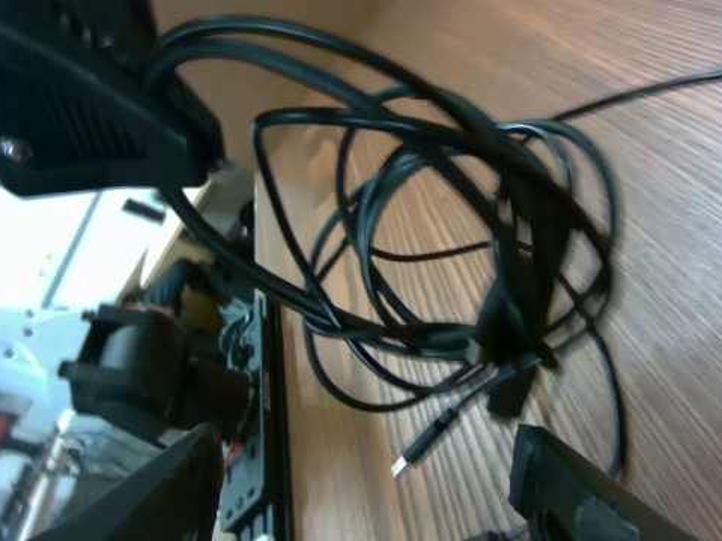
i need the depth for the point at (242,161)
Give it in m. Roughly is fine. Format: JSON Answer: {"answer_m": 0.86}
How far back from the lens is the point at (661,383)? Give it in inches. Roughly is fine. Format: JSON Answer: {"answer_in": 8}
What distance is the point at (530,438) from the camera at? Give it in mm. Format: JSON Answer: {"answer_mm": 86}
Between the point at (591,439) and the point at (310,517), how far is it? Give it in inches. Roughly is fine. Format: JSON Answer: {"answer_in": 9}
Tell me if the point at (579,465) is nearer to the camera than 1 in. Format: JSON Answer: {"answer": false}
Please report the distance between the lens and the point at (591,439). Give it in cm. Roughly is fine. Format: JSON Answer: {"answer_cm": 21}
